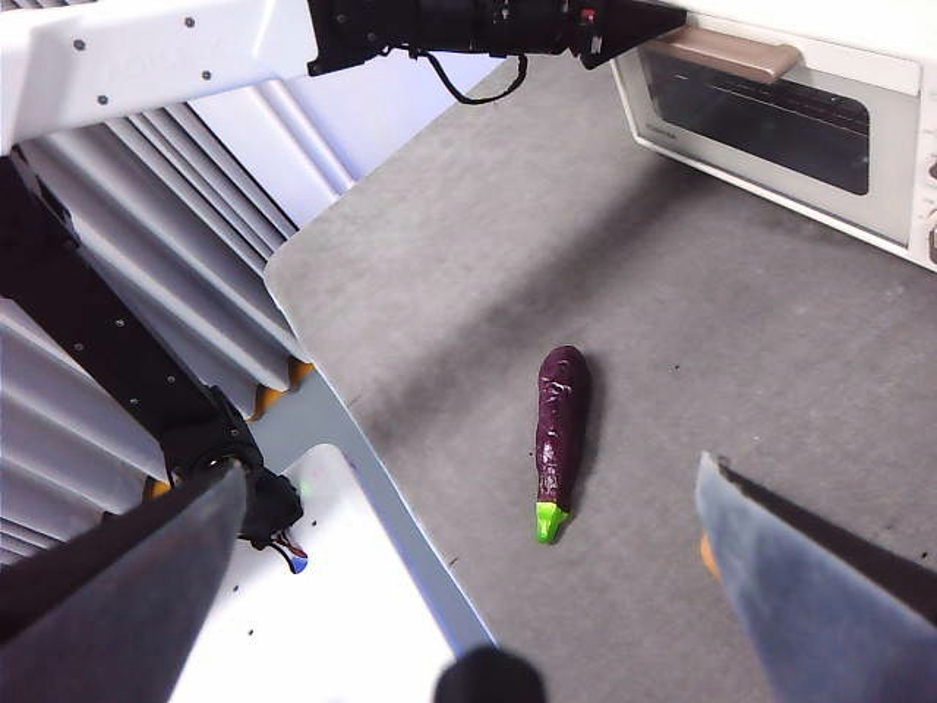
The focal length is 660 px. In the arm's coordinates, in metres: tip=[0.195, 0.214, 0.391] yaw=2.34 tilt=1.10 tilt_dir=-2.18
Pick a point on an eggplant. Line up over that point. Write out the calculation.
Eggplant: at (560, 431)
Going straight down, the gripper lands: below the image
Gap right in the image ≈ -0.055 m
Gap up in the image ≈ 0.232 m
Image right, in the arm's axes = (cos(yaw), sin(yaw)) = (cos(2.34), sin(2.34)) = (-0.696, 0.718)
Image up, in the arm's axes = (-sin(yaw), cos(yaw)) = (-0.718, -0.696)
Move = gap right × image right + gap up × image up = -0.055 × (-0.696, 0.718) + 0.232 × (-0.718, -0.696) = (-0.128, -0.201) m
Goal = tip + move = (0.195, 0.214) + (-0.128, -0.201) = (0.067, 0.013) m
Length of the move = √((-0.128)² + (-0.201)²) = 0.238 m
Lined up to begin with (within 0.02 m)? 0.238 ≥ 0.02, so no
